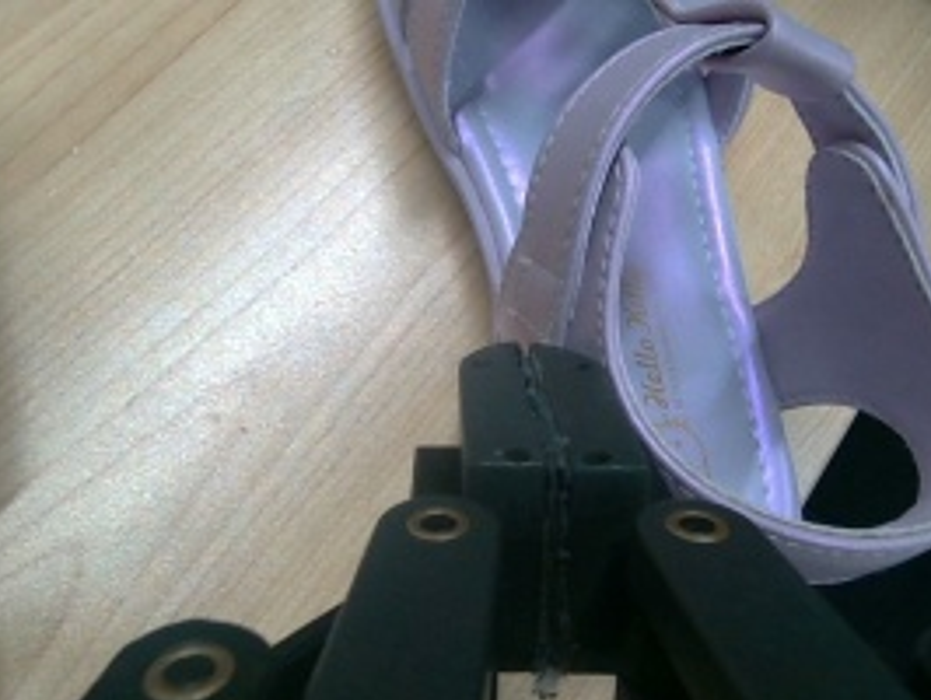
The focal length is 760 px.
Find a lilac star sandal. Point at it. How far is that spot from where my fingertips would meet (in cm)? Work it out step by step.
Where the fingertips would meet: pixel (543, 433), depth ≈ 11.2 cm
Lilac star sandal: pixel (621, 204), depth ≈ 9.8 cm
Forward = object depth - fingertip depth = 9.8 - 11.2 = -1.4 cm
Right of the fingertips ≈ 0.9 cm
Down from the fingertips ≈ -3.0 cm
Straight-line distance = √(forward² + right² + down²) = √((-1.4)² + 0.9² + (-3.0)²) = 3.4 cm
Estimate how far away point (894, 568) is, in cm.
23.0
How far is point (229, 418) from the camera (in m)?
0.135
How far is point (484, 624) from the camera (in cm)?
6.1
